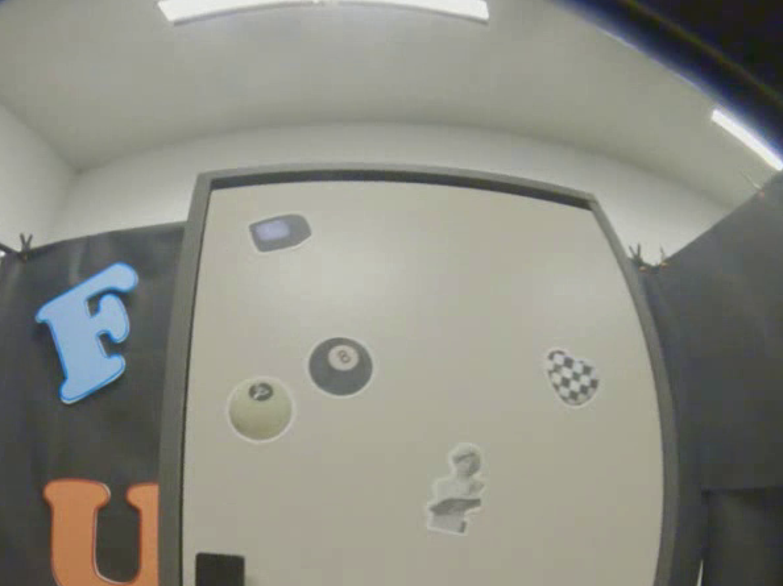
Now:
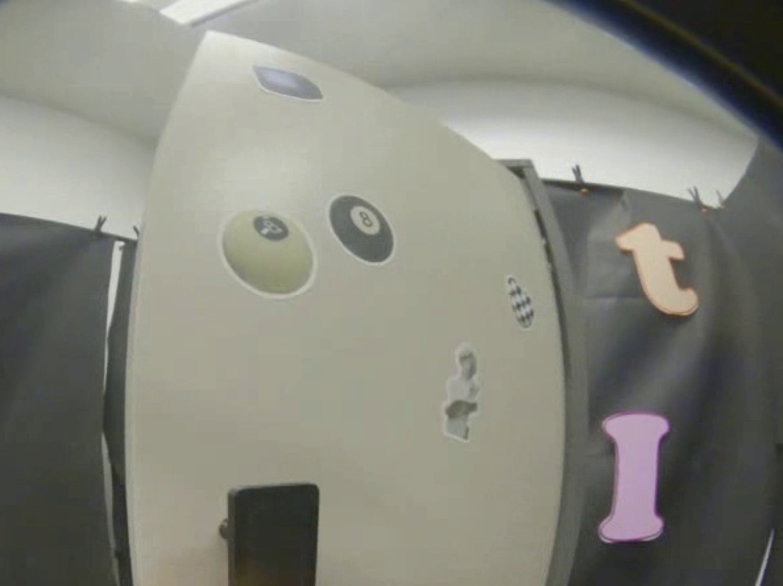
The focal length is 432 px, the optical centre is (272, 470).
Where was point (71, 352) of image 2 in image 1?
out of view
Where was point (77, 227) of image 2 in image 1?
out of view
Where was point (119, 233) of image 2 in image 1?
[2, 241]
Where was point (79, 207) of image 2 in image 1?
out of view
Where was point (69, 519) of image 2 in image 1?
out of view
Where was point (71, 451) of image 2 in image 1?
out of view
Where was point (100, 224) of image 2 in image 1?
out of view
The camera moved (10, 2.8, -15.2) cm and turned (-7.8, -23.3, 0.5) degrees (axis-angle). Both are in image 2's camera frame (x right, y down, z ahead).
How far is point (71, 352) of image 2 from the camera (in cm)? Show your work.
In image 1: out of view, so can't triangulate
Estimated depth ≈ 114.5 cm
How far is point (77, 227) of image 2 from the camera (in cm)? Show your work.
In image 1: out of view, so can't triangulate
Estimated depth ≈ 109.4 cm
